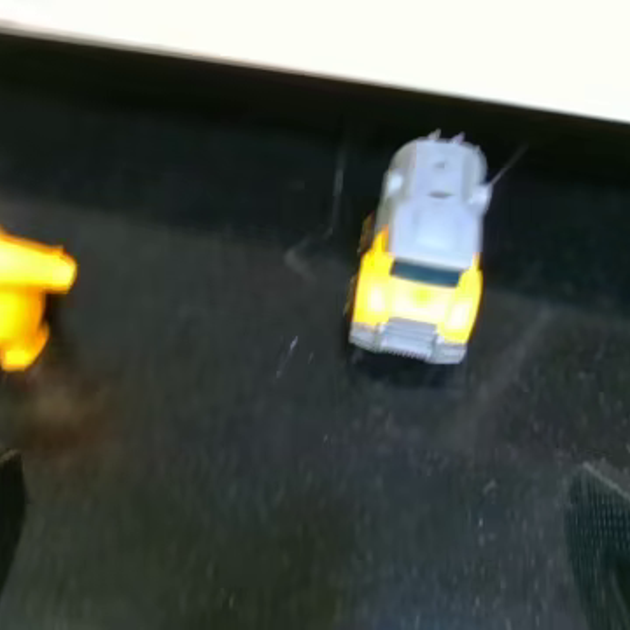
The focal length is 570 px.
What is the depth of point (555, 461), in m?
0.27
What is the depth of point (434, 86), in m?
0.30
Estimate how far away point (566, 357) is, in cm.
30.1
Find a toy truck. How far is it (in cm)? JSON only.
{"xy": [419, 282], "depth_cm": 26.4}
